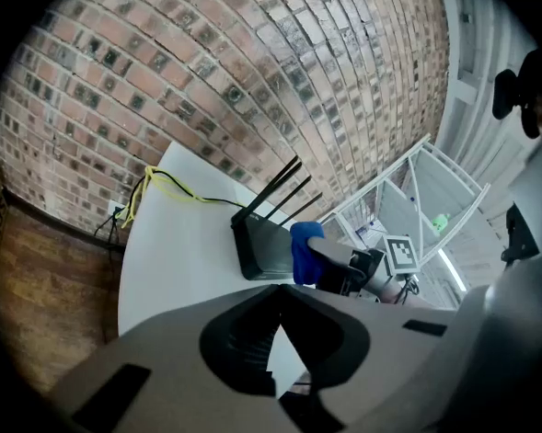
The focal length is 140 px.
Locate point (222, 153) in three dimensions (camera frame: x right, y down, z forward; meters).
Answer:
(-0.171, -0.216, 0.444)

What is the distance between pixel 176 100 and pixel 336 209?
100.5 centimetres

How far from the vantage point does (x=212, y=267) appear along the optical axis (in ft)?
0.769

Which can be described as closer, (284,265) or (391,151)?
(284,265)

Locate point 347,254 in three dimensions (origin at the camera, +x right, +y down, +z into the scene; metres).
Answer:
(0.117, 0.059, 0.193)

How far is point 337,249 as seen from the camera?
202mm

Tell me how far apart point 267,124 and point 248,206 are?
0.306 metres

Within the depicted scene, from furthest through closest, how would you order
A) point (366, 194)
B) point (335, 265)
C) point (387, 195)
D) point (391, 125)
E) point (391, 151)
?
point (366, 194) > point (387, 195) > point (391, 151) > point (391, 125) > point (335, 265)

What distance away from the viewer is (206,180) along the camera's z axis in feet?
1.255

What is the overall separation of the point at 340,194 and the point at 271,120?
0.696 metres

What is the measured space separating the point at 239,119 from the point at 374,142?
2.367 ft

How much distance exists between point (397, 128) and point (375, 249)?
0.928 metres

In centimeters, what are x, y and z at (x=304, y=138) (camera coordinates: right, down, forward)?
(12.8, -30.9, 49.2)

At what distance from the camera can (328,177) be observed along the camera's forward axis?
71.8 cm

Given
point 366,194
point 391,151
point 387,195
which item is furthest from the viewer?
point 366,194

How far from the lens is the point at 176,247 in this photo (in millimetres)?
199

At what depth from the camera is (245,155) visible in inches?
18.79

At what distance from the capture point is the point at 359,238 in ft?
2.608

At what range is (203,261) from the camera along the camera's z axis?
8.95 inches

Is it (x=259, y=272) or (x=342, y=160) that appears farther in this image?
(x=342, y=160)

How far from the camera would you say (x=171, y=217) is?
223 millimetres

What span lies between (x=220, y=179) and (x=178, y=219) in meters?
0.256

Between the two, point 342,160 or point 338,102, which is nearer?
point 338,102
